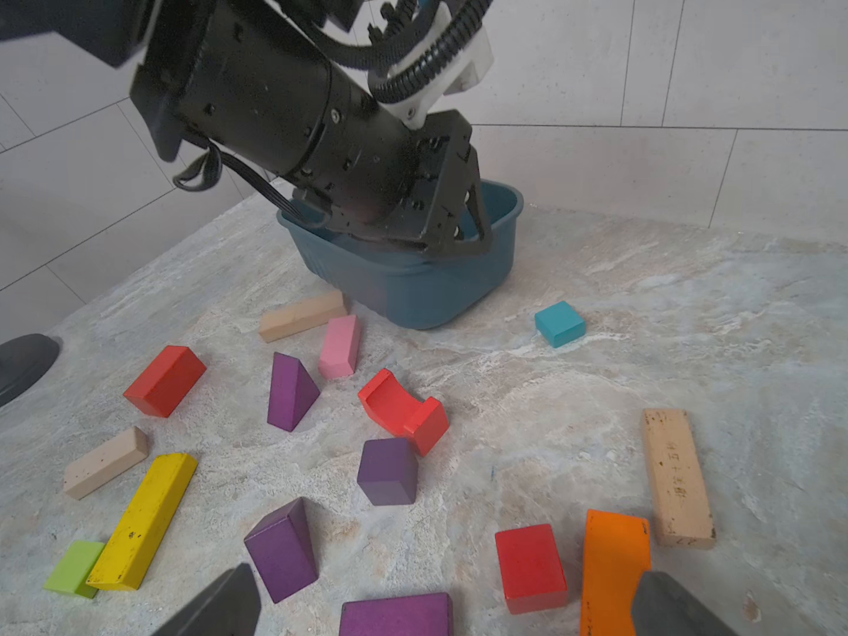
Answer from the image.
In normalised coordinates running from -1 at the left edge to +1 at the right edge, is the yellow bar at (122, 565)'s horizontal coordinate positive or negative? negative
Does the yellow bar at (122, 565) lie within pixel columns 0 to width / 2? yes
